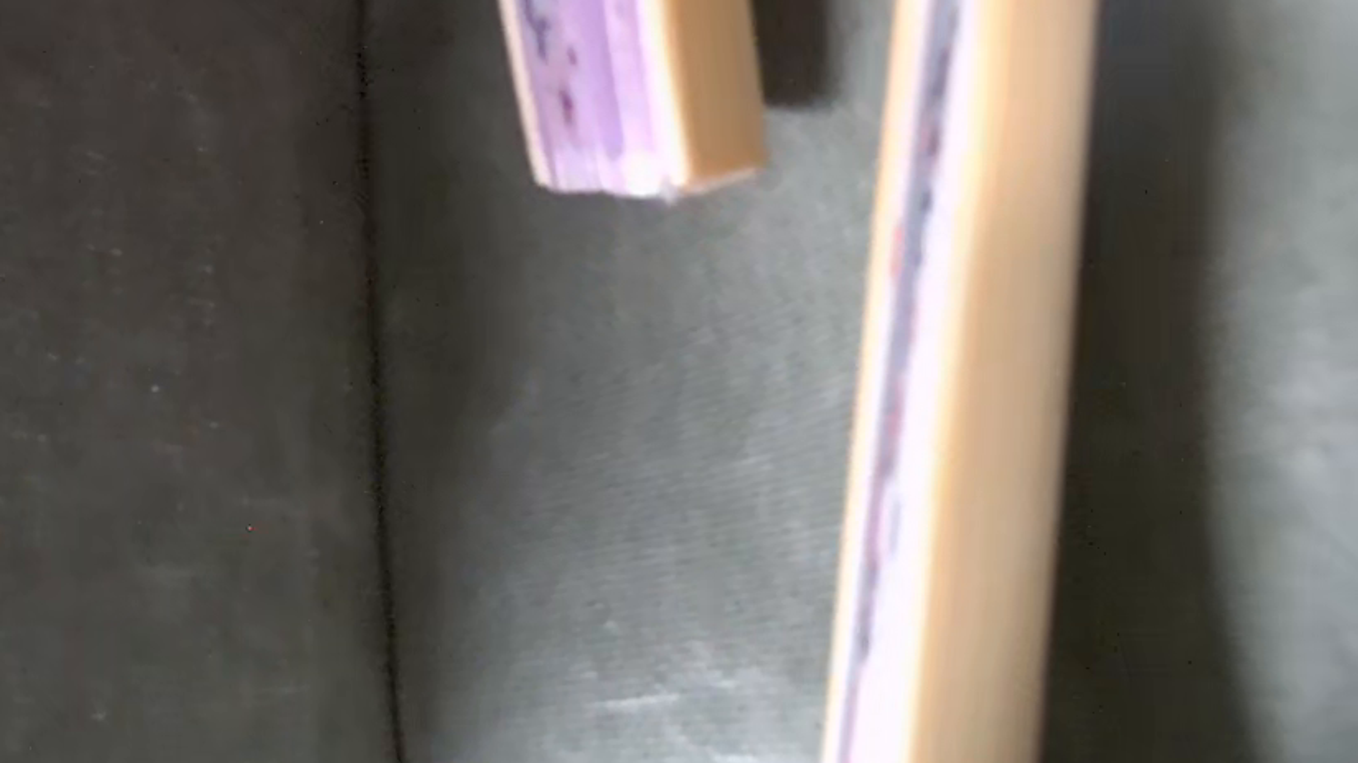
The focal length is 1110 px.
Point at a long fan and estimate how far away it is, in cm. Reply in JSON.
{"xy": [961, 495], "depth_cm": 7.1}
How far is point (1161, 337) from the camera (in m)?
0.078
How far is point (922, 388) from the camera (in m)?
0.071
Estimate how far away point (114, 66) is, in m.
0.125
